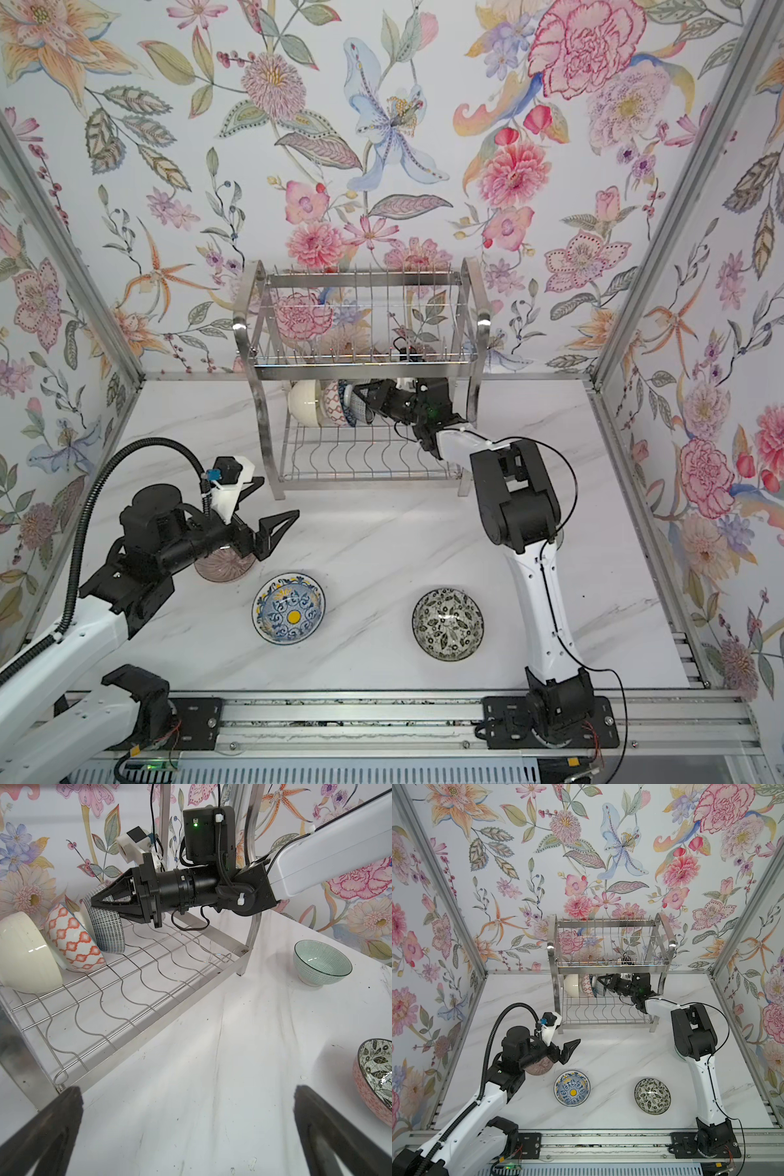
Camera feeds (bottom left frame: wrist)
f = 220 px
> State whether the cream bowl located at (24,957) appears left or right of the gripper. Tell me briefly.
Hmm, left.
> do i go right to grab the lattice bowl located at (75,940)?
No.
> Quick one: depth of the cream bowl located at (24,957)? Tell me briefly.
Around 11.0 inches.
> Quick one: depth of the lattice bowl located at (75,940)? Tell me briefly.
Maybe 12.6 inches.
